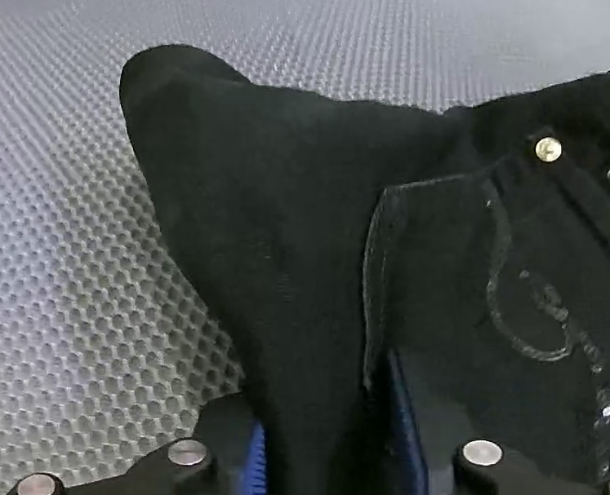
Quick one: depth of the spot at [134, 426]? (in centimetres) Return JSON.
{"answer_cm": 15.2}

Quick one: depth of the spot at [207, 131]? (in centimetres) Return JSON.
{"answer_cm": 15.2}

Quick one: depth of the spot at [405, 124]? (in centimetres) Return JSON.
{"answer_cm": 18.1}

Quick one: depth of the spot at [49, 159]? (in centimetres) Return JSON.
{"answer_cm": 20.6}

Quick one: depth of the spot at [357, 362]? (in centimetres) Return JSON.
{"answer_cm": 13.7}

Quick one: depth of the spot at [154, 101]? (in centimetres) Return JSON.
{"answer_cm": 15.6}

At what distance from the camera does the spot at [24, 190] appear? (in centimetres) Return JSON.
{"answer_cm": 19.4}

